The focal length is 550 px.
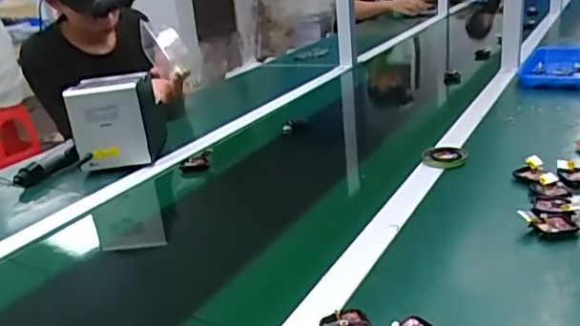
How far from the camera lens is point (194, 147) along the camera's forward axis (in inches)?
42.88

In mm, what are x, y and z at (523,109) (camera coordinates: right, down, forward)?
(451, -104, 1056)

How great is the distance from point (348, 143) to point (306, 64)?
1.020 feet

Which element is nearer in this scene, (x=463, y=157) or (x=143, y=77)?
(x=463, y=157)

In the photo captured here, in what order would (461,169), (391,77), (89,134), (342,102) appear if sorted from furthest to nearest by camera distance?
(391,77) > (342,102) > (89,134) > (461,169)

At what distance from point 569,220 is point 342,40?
41.08 inches

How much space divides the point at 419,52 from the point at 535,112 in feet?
4.324

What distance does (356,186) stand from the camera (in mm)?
1740

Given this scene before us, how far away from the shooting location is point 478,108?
1112 millimetres

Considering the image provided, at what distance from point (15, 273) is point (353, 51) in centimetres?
114.1

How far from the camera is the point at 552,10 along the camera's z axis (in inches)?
83.42

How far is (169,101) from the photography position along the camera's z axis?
4.040ft

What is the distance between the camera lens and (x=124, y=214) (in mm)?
982

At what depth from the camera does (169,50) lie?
1.286m

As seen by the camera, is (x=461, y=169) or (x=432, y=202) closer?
(x=432, y=202)

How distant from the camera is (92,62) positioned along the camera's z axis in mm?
1421

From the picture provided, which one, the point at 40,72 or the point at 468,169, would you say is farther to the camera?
the point at 40,72

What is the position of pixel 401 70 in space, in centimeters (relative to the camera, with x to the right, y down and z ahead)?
(56.9, -47.6, 279.9)

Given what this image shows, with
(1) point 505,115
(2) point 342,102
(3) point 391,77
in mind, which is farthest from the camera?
(3) point 391,77

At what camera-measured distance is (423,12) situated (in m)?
2.514

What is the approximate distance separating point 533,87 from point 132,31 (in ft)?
3.251

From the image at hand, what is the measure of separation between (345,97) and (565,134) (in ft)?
2.216

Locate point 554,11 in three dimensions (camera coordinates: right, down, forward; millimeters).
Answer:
(1027, -587, 2122)
